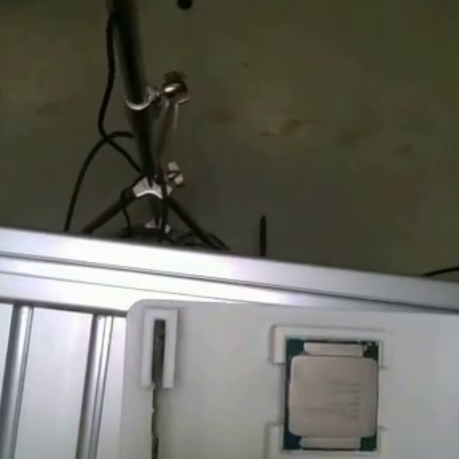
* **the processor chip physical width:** 1.7 inches.
